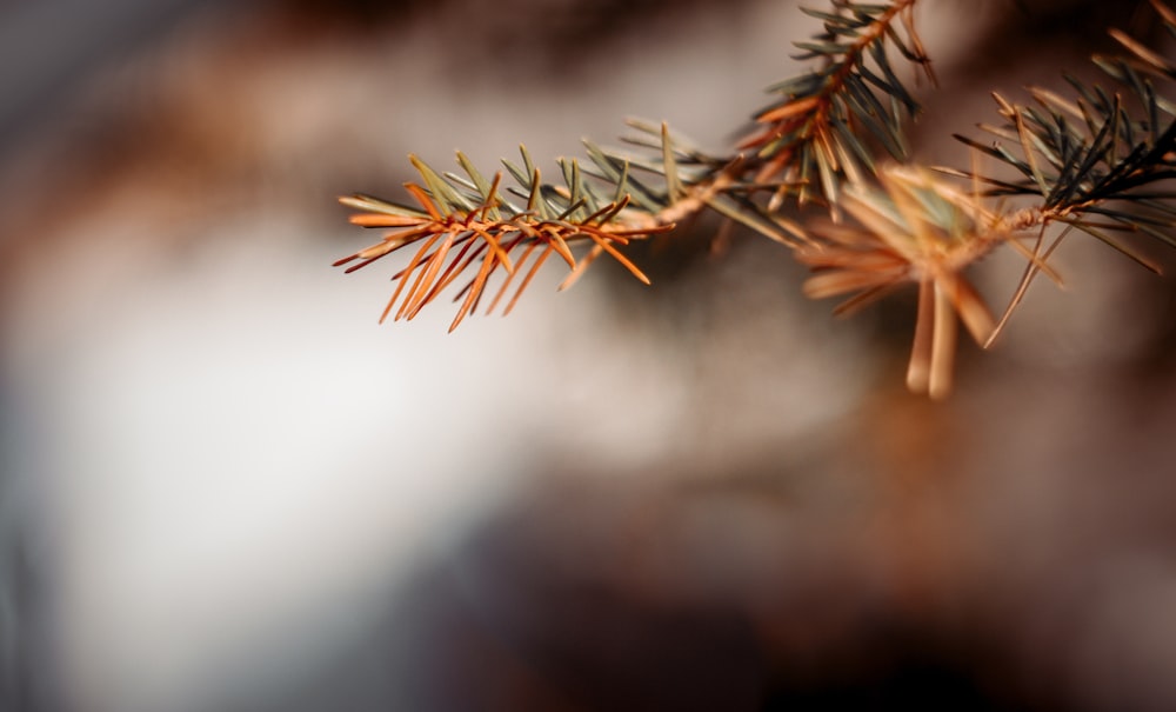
Query: How much jaw opening does the spruce sprig at column 501, row 230 require (cm)?
Result: 3 centimeters.
